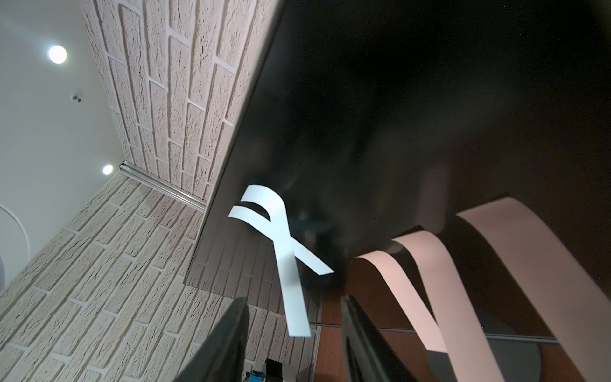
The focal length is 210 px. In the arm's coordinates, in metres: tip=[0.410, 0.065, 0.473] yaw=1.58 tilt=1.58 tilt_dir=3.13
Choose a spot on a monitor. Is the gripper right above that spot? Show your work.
Monitor: pixel (396, 99)
Spot straight below the gripper: (308, 314)
Gap right in the image ≈ 0.085 m
Gap up in the image ≈ 0.001 m
Image right, in the arm's axes = (cos(yaw), sin(yaw)) = (cos(1.58), sin(1.58)) = (-0.009, 1.000)
Image up, in the arm's axes = (-sin(yaw), cos(yaw)) = (-1.000, -0.009)
Move = gap right × image right + gap up × image up = 0.085 × (-0.009, 1.000) + 0.001 × (-1.000, -0.009) = (-0.002, 0.085) m
New position = tip + move = (0.410, 0.065) + (-0.002, 0.085) = (0.408, 0.150) m
Distance to move = √((-0.002)² + 0.085²) = 0.085 m
Lined up (within 0.02 m)? 0.085 ≥ 0.02, so no
